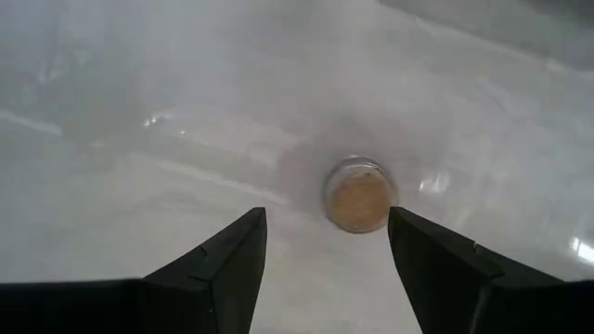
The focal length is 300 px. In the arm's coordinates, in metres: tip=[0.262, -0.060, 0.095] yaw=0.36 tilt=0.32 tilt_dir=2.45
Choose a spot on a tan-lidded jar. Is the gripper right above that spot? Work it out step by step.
Tan-lidded jar: at (359, 199)
Where the gripper would land: (338, 194)
Gap right in the image ~ 0.011 m
Gap up in the image ~ -0.002 m
Image right, in the arm's axes = (cos(yaw), sin(yaw)) = (cos(0.36), sin(0.36)) = (0.936, 0.352)
Image up, in the arm's axes = (-sin(yaw), cos(yaw)) = (-0.352, 0.936)
Move = gap right * image right + gap up * image up = 0.011 * (0.936, 0.352) + (-0.002) * (-0.352, 0.936) = (0.011, 0.002) m
Target = tip + move = (0.262, -0.060) + (0.011, 0.002) = (0.273, -0.058) m
Length of the move = sqrt(0.011**2 + 0.002**2) = 0.011 m
Lined up (within 0.02 m)? 0.011 < 0.02, so yes
